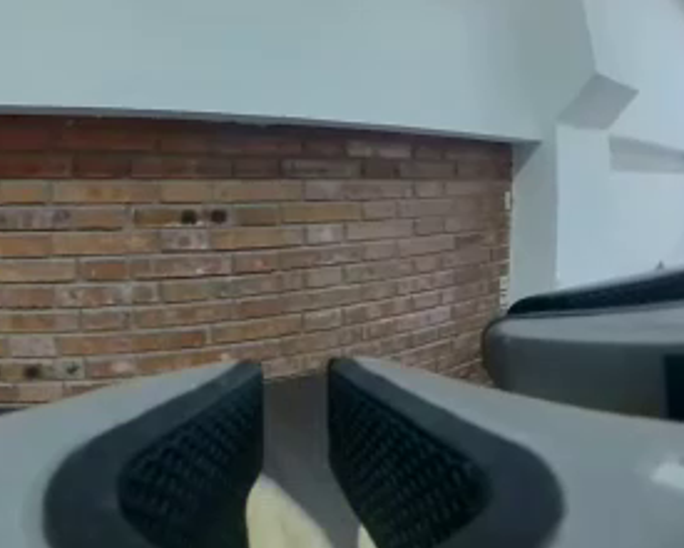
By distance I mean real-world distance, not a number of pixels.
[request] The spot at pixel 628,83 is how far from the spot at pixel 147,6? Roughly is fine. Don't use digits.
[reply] one thousand five hundred forty millimetres
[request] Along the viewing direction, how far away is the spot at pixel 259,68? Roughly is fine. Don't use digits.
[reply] seven hundred three millimetres
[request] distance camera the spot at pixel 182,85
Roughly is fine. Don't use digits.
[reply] six hundred thirty-seven millimetres
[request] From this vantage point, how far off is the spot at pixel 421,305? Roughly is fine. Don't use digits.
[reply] one thousand two hundred thirty millimetres
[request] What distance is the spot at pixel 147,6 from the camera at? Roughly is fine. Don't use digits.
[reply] five hundred fifty-eight millimetres
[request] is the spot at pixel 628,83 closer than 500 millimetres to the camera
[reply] nope
